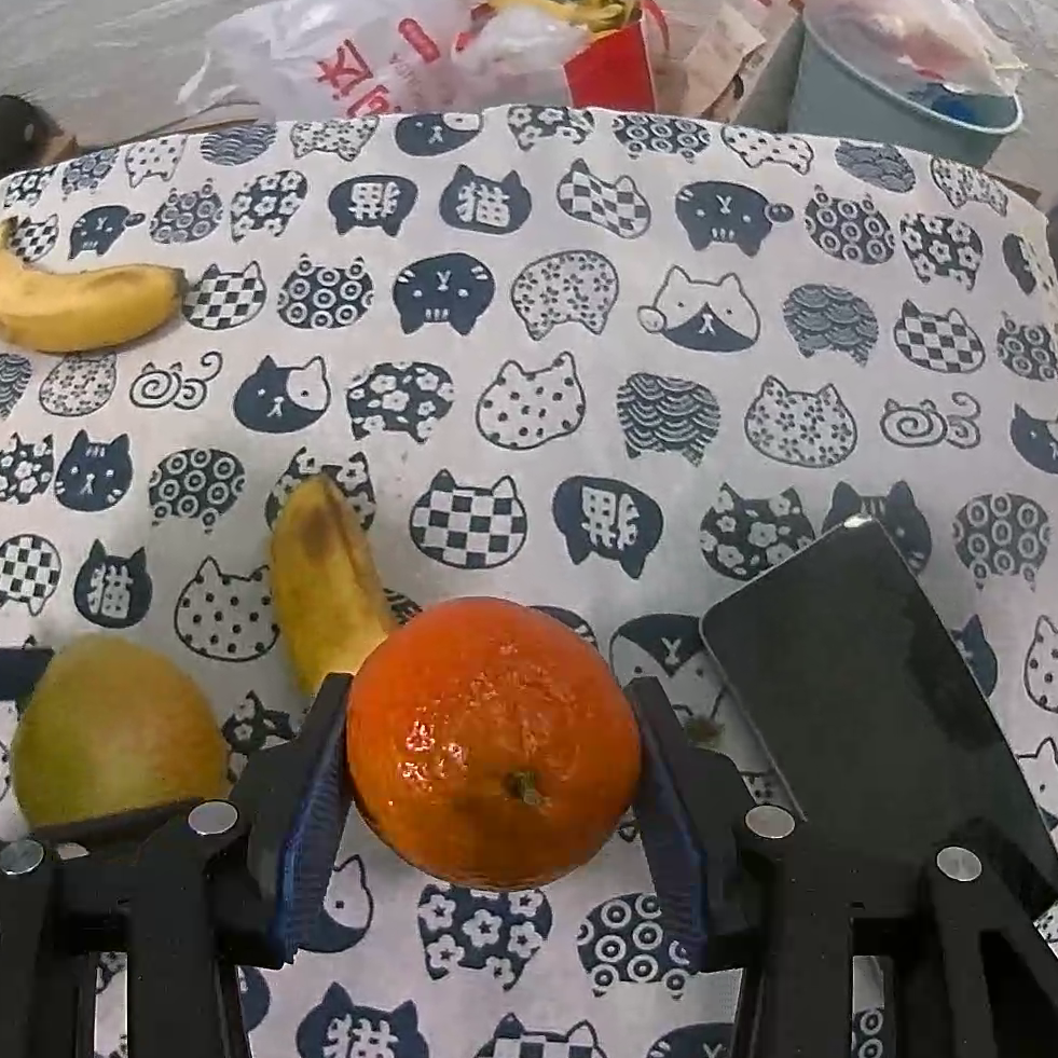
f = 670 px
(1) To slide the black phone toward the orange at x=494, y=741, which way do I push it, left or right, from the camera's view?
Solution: Left
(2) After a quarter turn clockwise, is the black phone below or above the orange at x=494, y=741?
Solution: Below
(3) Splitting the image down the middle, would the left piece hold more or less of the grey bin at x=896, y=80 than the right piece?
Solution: Less
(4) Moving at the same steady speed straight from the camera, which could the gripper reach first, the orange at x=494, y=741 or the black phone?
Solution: The orange
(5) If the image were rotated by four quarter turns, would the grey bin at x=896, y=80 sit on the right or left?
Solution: Right
